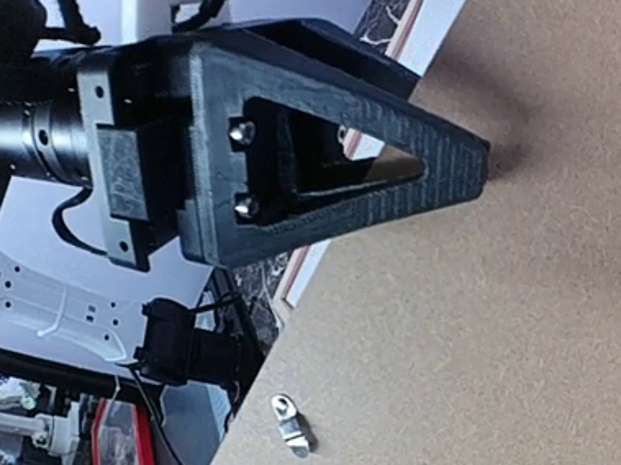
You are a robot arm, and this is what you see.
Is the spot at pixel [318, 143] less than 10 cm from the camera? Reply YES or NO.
NO
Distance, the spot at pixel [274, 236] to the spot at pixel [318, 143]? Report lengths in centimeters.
4.1 cm
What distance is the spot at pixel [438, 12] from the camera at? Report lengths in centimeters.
52.5 cm
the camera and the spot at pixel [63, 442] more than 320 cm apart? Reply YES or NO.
NO
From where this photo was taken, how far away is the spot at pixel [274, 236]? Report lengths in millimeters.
157 mm
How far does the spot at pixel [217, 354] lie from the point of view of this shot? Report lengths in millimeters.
633 mm
